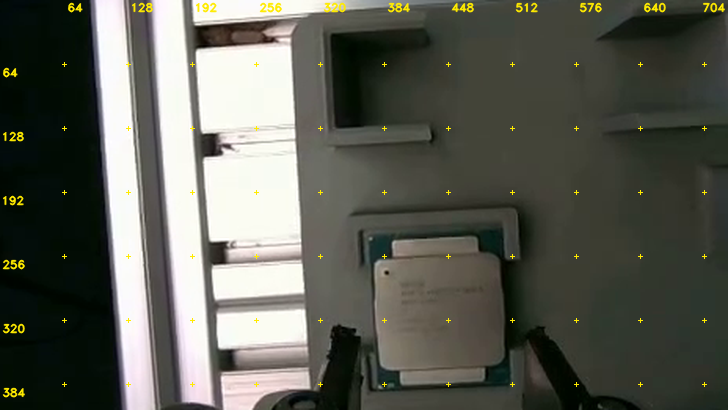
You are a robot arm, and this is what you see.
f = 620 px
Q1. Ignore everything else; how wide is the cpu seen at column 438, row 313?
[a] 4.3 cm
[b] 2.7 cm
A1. a

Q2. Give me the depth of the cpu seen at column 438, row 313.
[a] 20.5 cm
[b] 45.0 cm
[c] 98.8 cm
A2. a

